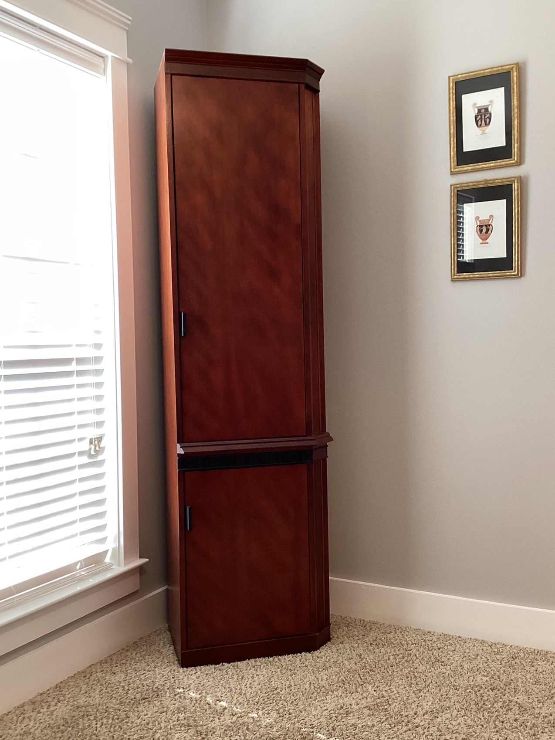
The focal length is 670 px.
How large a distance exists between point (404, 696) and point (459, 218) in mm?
1604

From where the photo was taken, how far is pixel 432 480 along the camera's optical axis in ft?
8.24

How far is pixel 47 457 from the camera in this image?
6.95 feet

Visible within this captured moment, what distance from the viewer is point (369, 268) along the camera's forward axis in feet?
8.49

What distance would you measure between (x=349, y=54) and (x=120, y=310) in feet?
4.36

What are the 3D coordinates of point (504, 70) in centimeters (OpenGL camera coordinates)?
(79, 104, -229)

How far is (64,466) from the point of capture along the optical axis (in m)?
2.18

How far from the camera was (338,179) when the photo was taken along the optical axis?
8.59 ft

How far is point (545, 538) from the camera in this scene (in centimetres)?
232

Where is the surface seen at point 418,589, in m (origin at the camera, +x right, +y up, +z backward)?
(0.54, -0.84, -2.55)

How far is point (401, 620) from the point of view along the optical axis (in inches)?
101

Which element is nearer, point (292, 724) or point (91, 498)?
point (292, 724)

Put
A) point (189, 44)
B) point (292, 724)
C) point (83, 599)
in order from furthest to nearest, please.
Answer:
point (189, 44) > point (83, 599) > point (292, 724)

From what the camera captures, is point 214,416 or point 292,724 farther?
point 214,416

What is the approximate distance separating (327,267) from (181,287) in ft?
2.29

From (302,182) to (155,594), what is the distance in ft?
5.32

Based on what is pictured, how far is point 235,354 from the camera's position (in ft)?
7.40

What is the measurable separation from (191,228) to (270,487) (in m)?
0.91

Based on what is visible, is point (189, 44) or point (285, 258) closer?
point (285, 258)

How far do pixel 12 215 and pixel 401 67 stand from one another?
4.93ft

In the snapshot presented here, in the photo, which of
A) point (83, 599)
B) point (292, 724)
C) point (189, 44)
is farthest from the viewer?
point (189, 44)

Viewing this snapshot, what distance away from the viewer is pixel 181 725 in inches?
74.1

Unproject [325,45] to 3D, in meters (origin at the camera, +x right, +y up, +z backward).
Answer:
(0.19, 1.28, -2.62)
